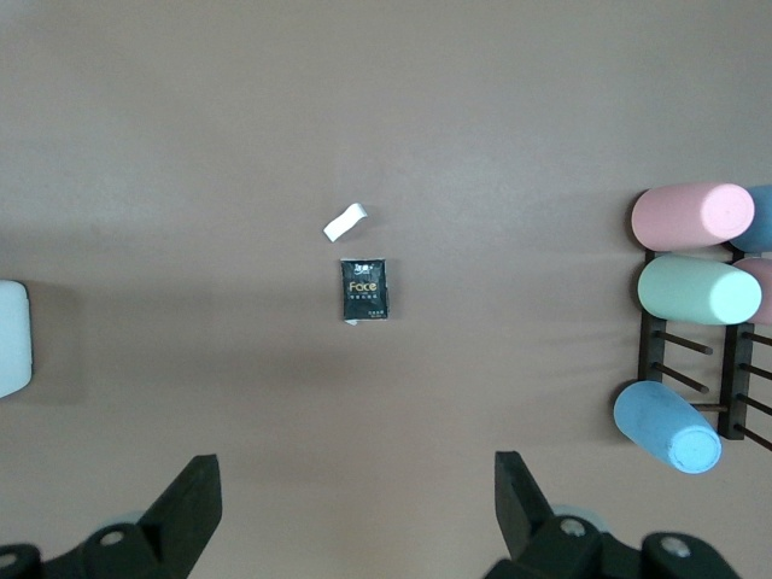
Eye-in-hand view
Q1. To aim at the black packet located at (366, 290), must I shift up or down in what my camera sees?
A1. Up.

Q2. How far forward is the black packet located at (366, 290), measured from the fingertips along where the gripper points? (Unit: cm)
A2. 39.7 centimeters.

